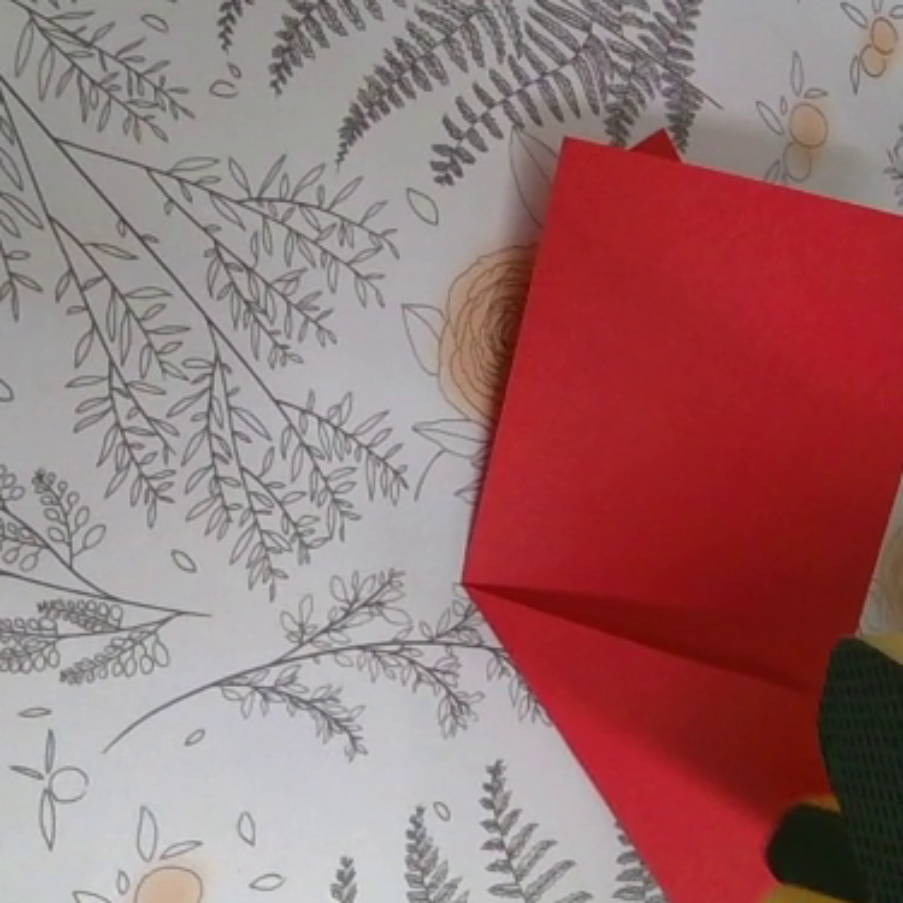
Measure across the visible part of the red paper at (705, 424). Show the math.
Actual size ≈ 13.5 cm
Endpoints: (609, 799), (767, 186)
Apparent size = √((767 − 609)² + (799 − 186)²) = 633 px
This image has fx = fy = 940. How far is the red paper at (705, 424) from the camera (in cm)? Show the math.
Distance from the camera = focal length × actual size ÷ apparent size = 940 × 13.5 ÷ 633 = 20.0 cm
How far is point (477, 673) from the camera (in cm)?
20.0
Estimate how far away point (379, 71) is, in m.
0.189
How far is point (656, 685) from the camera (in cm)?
19.6
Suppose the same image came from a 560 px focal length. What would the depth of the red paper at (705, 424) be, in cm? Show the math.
Distance from the camera = focal length × actual size ÷ apparent size = 560 × 13.5 ÷ 633 = 11.9 cm
